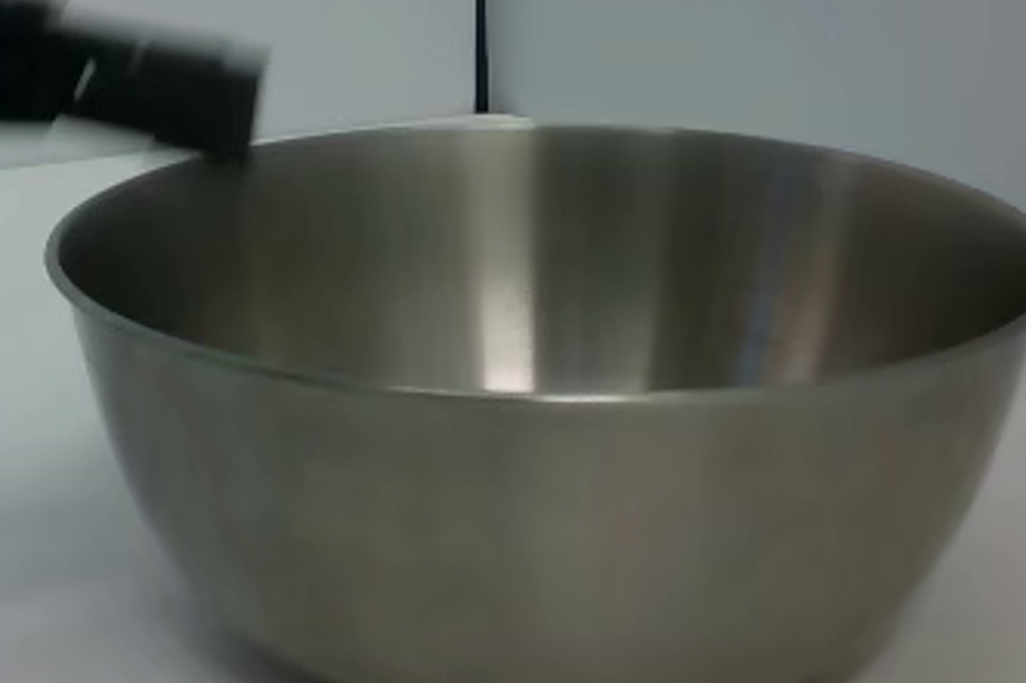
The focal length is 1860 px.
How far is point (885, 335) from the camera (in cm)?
44.9
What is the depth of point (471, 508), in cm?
33.8
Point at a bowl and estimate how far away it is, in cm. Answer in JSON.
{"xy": [551, 437], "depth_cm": 32.8}
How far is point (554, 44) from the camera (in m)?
0.935
